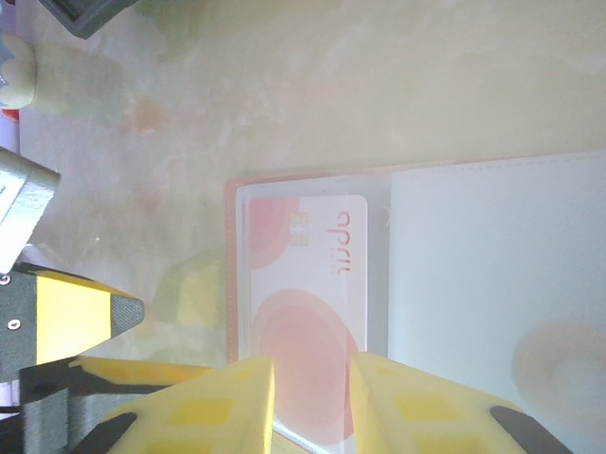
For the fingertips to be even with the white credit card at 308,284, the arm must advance 37mm.
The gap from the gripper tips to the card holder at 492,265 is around 51mm.
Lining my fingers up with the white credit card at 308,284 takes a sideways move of 1mm to the left.
